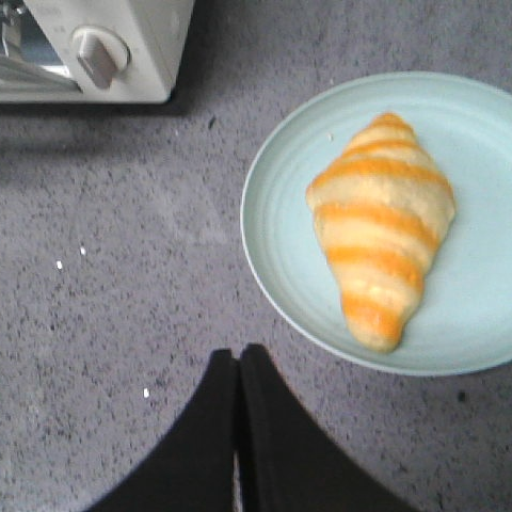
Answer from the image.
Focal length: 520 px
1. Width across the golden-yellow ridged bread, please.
The golden-yellow ridged bread: about 7.7 centimetres.
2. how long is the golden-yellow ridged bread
About 11.3 centimetres.
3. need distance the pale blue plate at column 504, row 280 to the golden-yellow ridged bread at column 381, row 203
My estimate is 8.7 centimetres.
